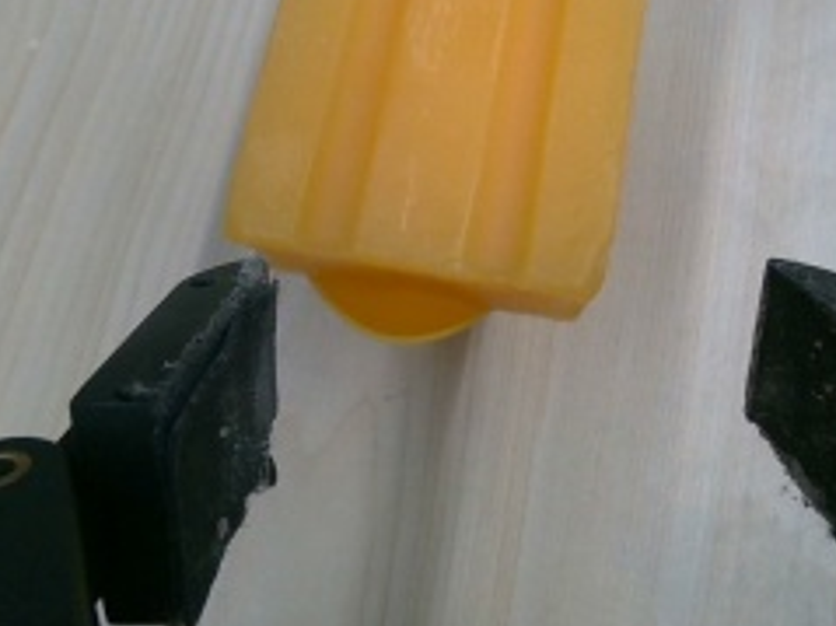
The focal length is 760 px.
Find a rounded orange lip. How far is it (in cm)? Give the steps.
Location: (397, 302)
Endpoints: (317, 287), (466, 324)
Size in the image = √((466 − 317)² + (324 − 287)²) = 154 px
Actual size ≈ 3.1 cm
Distance from the camera = focal length × actual size ÷ size in the image = 760 × 3.1 ÷ 154 = 15.3 cm
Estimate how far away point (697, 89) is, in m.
0.23
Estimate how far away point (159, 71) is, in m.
0.25
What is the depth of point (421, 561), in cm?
20.2
